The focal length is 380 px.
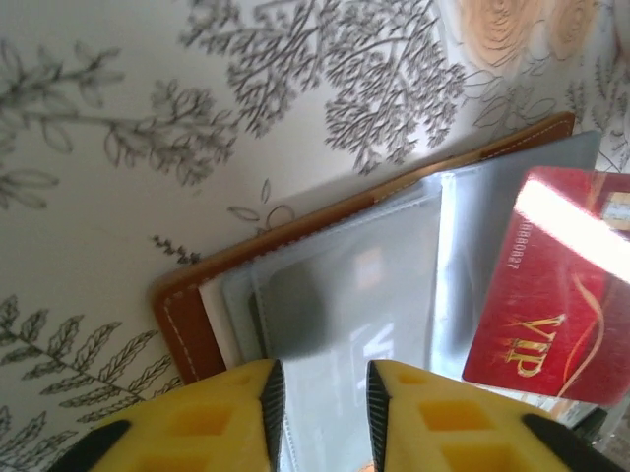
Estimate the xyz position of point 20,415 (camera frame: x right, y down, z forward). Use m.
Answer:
(-0.056, 0.033, 0.071)

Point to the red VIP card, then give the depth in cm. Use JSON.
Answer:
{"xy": [557, 295], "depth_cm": 11.4}

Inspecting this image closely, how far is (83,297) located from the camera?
0.230 feet

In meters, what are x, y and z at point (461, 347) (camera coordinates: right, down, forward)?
(0.054, 0.042, 0.144)

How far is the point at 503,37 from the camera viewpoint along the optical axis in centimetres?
11.2

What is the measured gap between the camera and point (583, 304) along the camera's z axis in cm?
11.3

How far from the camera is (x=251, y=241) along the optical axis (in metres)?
0.086

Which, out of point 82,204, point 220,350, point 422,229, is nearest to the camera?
point 82,204

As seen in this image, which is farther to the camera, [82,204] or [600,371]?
[600,371]

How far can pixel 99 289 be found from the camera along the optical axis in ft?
0.234

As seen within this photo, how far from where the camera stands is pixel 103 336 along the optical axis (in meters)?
0.075

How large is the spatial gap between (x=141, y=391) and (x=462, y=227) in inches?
3.88

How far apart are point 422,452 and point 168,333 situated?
0.182ft

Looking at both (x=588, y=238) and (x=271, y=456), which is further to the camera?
(x=588, y=238)

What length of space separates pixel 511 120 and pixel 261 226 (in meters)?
0.097

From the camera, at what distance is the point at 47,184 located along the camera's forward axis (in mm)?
60

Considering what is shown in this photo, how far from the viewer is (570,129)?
0.503 ft

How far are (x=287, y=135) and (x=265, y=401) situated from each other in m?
0.054
